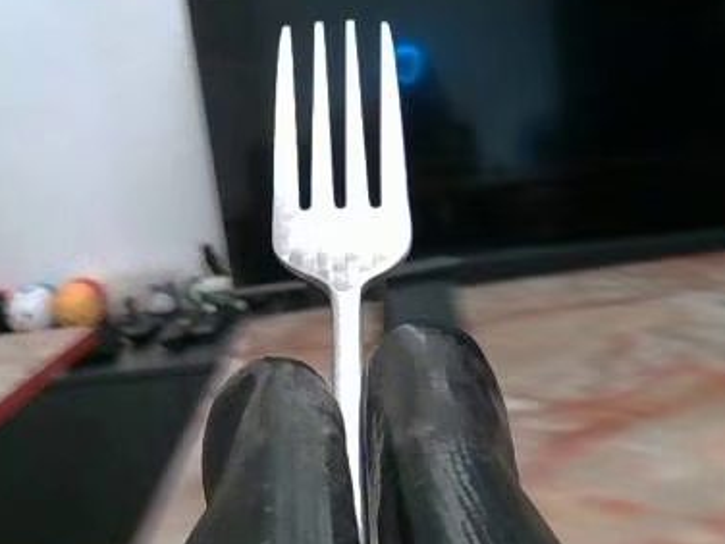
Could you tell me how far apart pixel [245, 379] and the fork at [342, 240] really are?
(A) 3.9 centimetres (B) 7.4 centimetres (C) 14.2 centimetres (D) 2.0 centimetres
(A) 3.9 centimetres
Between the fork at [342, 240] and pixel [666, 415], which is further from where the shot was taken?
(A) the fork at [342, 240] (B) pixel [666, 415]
(B) pixel [666, 415]
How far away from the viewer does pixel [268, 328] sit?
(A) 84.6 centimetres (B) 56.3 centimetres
(A) 84.6 centimetres
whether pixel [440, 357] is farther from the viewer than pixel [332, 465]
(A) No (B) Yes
(B) Yes
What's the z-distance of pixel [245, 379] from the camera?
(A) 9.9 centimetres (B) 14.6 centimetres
(A) 9.9 centimetres
